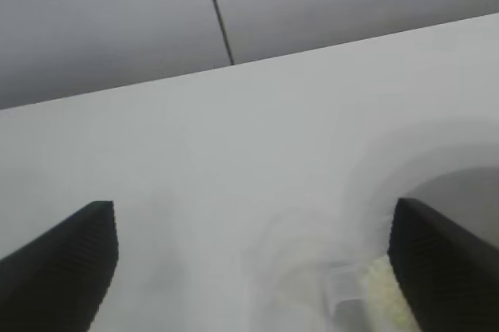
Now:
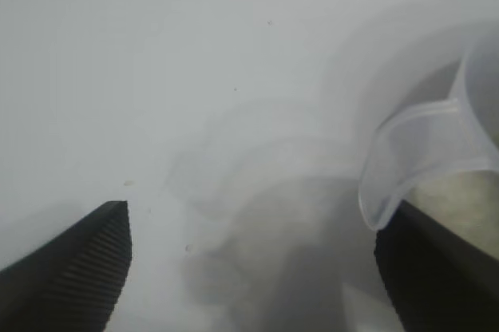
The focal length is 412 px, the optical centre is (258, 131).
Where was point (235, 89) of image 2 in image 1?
[281, 198]
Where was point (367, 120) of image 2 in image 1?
[359, 222]
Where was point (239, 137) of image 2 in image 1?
[282, 232]
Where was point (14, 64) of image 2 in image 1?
[153, 177]
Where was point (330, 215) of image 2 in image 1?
[330, 285]
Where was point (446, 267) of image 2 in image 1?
on the gripper
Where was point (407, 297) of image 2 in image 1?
on the gripper
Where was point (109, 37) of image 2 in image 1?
[205, 156]
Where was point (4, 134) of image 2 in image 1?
[153, 227]
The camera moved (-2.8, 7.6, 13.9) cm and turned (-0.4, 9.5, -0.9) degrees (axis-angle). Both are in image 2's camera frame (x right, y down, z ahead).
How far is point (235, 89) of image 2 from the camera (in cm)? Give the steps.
In image 1: (281, 198)
Lens distortion: small
Without the rotation = (281, 198) rotated by (0.4, -9.5, 0.9) degrees = (211, 195)
Parallax in y = 195 − 89 = 106 px
Pixels from centre = 195 − 131 = 64 px
Depth = (focal length × move down − pixels from centre × move ahead) ÷ parallax = (412 × 7.6 − 64 × 13.9) ÷ 106 = (3131.2 − 889.6) ÷ 106 = 2241.6 ÷ 106 = 21.1 cm
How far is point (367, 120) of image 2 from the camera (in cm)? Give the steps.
In image 1: (359, 222)
Lens distortion: small
Without the rotation = (359, 222) rotated by (0.4, -9.5, 0.9) degrees = (287, 218)
Parallax in y = 218 − 120 = 98 px
Pixels from centre = 218 − 131 = 87 px
Depth = (focal length × move down − pixels from centre × move ahead) ÷ parallax = (412 × 7.6 − 87 × 13.9) ÷ 98 = (3131.2 − 1209.3) ÷ 98 = 1921.9 ÷ 98 = 19.6 cm
